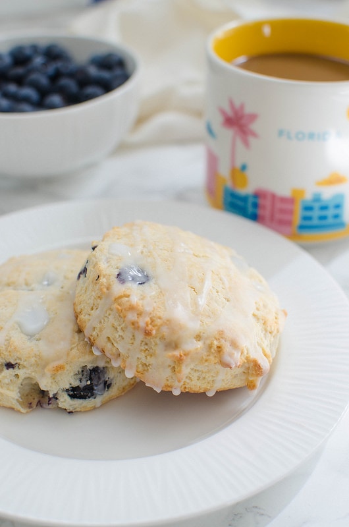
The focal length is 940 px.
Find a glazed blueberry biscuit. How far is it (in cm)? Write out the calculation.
Pixel: (177, 310)
Edge pixels: (84, 267), (274, 354)
Size in the image = √((274 - 84)² + (354 - 267)²) = 209 px
Actual size ≈ 7.2 cm
Distance = focal length × actual size / size in the image = 940 × 7.2 / 209 = 32.4 cm
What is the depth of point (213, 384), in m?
0.324
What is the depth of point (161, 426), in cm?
32.7
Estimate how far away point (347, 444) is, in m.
0.333
